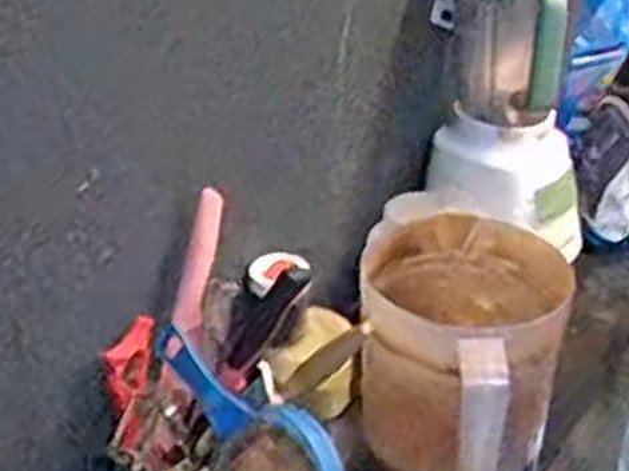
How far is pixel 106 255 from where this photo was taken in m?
0.775

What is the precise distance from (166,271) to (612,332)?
0.614 m

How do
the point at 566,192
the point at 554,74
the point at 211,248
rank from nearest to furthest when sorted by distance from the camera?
1. the point at 211,248
2. the point at 554,74
3. the point at 566,192

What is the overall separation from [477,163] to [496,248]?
1.172ft

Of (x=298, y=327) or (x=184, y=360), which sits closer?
(x=184, y=360)

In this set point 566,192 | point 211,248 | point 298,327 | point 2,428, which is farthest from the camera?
point 566,192

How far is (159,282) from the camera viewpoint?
0.821 metres

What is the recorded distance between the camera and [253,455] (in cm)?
73.1

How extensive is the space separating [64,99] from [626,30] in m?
0.870

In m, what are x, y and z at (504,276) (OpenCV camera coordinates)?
(0.155, 0.034, 0.856)

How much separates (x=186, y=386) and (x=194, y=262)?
0.107 metres

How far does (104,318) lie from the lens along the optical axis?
786 mm

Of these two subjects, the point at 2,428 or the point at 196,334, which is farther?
the point at 196,334

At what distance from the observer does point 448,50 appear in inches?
43.54

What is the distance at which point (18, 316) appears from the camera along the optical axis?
72.7 cm

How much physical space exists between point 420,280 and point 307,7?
300 mm

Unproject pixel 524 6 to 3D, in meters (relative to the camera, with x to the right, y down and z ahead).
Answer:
(0.205, -0.224, 1.016)

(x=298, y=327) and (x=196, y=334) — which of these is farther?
(x=298, y=327)

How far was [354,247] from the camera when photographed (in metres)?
1.116

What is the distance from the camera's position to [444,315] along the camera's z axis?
2.862ft

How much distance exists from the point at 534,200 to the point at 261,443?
0.595 metres

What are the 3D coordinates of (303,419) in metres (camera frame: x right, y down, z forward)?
(-0.007, 0.124, 0.711)

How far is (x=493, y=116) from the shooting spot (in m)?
1.147
